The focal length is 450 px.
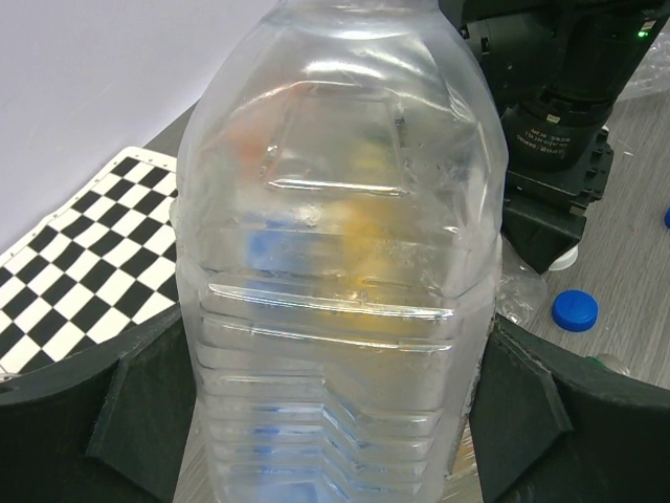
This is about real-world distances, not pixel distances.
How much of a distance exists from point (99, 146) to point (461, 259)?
699 mm

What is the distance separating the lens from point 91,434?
0.256 feet

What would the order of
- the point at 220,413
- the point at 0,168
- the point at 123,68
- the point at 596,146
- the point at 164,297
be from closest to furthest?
1. the point at 220,413
2. the point at 596,146
3. the point at 164,297
4. the point at 0,168
5. the point at 123,68

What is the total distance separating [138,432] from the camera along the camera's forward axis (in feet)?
0.32

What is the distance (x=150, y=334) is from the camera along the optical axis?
0.11m

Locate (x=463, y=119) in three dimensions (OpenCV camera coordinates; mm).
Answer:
(25, -25, 88)

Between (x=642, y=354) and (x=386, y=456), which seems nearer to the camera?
(x=386, y=456)

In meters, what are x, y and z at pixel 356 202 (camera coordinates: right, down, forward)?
(0.004, -0.009, 0.088)

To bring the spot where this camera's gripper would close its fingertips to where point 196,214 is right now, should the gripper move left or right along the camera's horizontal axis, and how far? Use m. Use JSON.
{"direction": "left", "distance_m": 0.025}

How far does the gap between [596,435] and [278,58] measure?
0.279 feet

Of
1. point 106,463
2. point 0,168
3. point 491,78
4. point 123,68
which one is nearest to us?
point 106,463

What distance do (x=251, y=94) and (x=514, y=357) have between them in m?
0.08

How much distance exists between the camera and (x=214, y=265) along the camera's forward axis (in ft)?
0.30

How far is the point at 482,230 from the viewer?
0.09 metres

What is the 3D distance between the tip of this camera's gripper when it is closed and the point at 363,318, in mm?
56

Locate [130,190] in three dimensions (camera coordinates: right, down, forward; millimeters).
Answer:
(-278, -83, 614)

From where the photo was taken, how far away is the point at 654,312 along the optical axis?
0.32 m

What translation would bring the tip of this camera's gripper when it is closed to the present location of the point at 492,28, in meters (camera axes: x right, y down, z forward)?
(0.072, -0.117, 0.049)

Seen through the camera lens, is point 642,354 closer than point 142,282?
Yes

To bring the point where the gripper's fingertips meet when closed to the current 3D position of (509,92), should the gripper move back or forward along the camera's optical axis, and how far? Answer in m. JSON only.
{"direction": "forward", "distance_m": 0.069}

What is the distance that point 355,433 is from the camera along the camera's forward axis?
0.11 m

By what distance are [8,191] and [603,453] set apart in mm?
709

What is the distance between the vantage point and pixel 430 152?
87 millimetres

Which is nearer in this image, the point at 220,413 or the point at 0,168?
the point at 220,413

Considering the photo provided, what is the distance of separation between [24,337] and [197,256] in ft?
1.67

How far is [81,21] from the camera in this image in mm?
595

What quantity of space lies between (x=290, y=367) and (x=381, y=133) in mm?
54
